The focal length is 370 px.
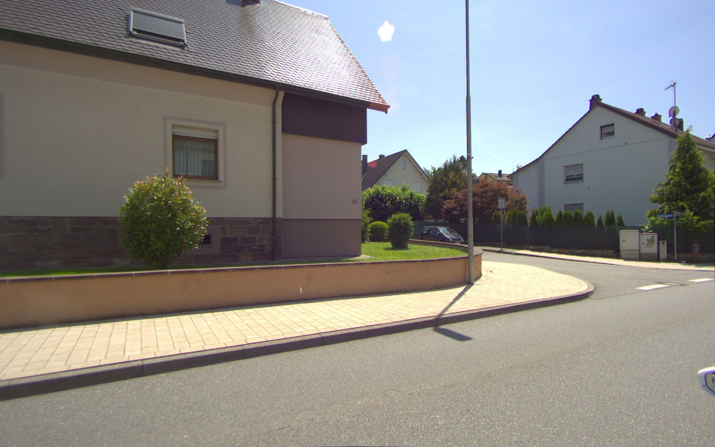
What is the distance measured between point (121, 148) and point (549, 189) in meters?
30.5

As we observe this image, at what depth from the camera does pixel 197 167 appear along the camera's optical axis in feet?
31.8

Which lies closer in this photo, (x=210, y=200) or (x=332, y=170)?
(x=210, y=200)

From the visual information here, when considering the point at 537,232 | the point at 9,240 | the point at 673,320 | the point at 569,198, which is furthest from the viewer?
the point at 569,198

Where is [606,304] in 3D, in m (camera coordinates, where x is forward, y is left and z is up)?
(7.36, -4.94, -1.50)

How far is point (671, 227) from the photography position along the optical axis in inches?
741

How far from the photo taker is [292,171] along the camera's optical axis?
35.8ft

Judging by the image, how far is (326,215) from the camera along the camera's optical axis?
1146 cm

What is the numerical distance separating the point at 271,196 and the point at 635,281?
10.4 meters

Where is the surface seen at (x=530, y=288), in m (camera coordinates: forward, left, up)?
(8.35, -3.88, -1.36)

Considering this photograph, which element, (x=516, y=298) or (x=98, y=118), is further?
(x=98, y=118)

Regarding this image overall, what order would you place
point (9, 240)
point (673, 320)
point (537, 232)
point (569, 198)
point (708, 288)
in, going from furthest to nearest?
point (569, 198) > point (537, 232) > point (708, 288) > point (9, 240) > point (673, 320)

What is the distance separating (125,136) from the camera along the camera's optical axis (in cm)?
845

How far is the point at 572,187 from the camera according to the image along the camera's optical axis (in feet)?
94.4

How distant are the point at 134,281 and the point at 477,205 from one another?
80.5ft

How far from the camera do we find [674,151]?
2025cm

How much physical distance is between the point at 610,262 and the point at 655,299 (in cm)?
955

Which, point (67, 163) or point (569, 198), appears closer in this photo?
point (67, 163)

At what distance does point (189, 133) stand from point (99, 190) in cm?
239

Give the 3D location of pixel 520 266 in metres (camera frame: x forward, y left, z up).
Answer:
(12.93, -5.67, -1.36)

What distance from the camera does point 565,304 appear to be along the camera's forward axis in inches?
288

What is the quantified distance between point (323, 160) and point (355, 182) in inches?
51.1

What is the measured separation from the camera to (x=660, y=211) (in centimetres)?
1875
